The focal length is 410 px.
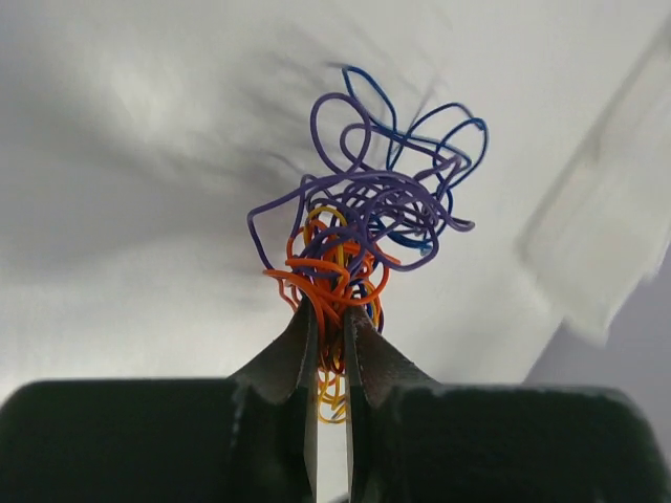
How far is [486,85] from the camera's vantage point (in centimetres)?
22.1

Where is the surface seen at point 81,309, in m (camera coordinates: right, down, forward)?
(-0.079, 0.016, 0.125)

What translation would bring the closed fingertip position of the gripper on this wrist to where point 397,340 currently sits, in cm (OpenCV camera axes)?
(4.6, 4.4, 15.5)

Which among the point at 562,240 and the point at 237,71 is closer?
the point at 237,71

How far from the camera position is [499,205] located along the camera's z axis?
12.07 inches

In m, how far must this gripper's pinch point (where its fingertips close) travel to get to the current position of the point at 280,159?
0.058

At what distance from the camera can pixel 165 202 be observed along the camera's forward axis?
0.133 m

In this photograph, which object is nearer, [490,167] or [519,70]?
[519,70]

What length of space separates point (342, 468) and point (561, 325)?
0.579 metres

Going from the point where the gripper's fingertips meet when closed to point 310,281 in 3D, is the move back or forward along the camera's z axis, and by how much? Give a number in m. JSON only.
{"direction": "back", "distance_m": 0.018}

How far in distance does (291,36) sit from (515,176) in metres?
0.221

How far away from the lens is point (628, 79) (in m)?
0.353

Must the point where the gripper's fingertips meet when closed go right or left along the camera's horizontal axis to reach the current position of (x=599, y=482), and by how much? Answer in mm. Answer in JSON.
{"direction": "right", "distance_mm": 20}

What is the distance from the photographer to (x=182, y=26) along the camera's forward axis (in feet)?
0.367

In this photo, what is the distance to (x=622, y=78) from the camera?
34.3cm

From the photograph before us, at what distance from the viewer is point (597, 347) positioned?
724 mm

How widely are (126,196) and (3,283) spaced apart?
0.040 m

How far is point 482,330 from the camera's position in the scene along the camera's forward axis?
0.435 m

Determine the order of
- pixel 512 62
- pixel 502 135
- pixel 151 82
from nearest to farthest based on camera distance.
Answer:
pixel 151 82, pixel 512 62, pixel 502 135

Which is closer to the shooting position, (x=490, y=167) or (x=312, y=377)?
(x=312, y=377)

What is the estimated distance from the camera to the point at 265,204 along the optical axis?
160 millimetres

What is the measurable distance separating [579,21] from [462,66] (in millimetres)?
116

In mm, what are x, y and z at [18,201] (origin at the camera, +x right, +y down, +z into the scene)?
(-84, -15, 107)

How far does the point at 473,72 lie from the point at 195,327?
0.592 ft

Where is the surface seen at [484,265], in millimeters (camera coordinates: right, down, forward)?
(124, 6, 346)

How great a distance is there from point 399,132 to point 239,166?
83 millimetres

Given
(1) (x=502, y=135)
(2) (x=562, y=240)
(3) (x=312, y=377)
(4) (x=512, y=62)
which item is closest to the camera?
(3) (x=312, y=377)
